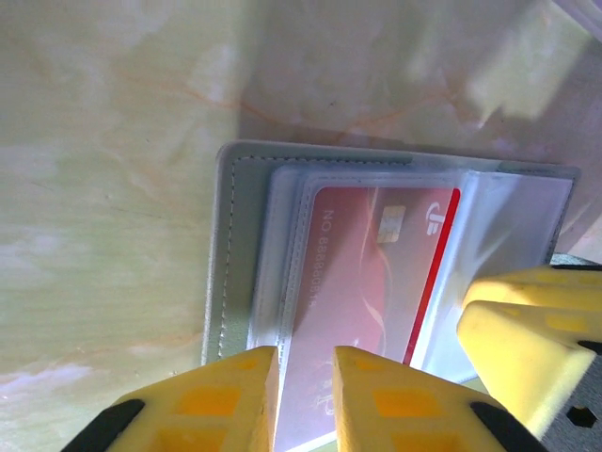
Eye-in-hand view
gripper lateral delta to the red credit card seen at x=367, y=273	0.018m to the right.
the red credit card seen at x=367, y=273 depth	0.108m.
